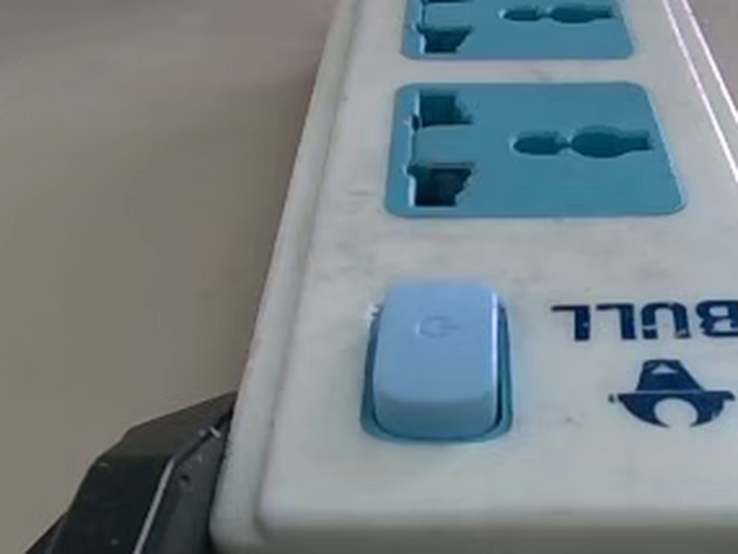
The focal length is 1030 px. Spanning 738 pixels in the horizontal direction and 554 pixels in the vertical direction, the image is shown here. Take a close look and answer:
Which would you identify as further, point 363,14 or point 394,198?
point 363,14

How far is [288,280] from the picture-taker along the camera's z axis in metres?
0.11

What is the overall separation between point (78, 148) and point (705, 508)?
146mm

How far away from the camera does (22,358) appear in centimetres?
14.4

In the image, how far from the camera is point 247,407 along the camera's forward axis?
0.09m

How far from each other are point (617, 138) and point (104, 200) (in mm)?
91

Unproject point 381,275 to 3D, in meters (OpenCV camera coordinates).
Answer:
(0.001, 0.000, 0.103)

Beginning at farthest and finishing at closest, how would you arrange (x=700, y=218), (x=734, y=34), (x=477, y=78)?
(x=734, y=34) → (x=477, y=78) → (x=700, y=218)

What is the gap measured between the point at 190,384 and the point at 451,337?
59 millimetres

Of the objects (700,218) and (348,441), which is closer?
(348,441)

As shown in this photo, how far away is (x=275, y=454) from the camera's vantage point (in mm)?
84

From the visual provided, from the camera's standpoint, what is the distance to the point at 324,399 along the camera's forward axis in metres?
0.09

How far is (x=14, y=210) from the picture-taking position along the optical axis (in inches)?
6.91

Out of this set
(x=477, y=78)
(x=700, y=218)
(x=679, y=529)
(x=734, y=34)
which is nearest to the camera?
(x=679, y=529)

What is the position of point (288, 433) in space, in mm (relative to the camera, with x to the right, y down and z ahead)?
(-7, 13, 86)

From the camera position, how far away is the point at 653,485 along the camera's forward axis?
0.08 meters

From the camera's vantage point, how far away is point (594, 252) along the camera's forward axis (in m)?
0.10

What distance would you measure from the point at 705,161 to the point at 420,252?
3.8 cm

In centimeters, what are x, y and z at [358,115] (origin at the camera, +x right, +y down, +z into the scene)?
(-0.1, -2.0, 13.1)

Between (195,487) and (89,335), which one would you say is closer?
(195,487)

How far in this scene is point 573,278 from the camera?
0.328 ft

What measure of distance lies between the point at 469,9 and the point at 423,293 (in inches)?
3.04

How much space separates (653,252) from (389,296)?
0.094ft
